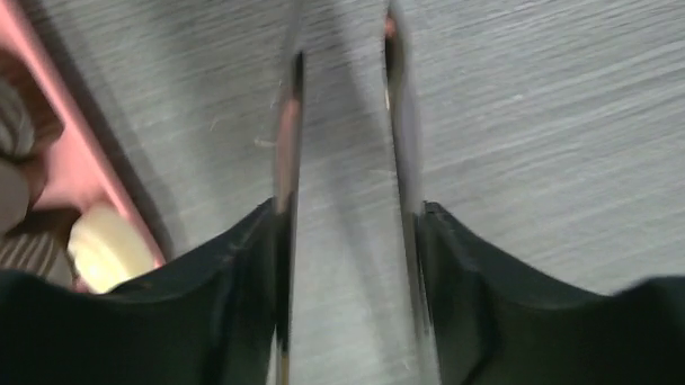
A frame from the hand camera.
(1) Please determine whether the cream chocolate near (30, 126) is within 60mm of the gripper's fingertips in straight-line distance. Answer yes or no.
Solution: No
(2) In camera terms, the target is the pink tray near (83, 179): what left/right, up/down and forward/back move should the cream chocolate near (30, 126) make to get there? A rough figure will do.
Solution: 2mm right, 17mm down and 22mm forward
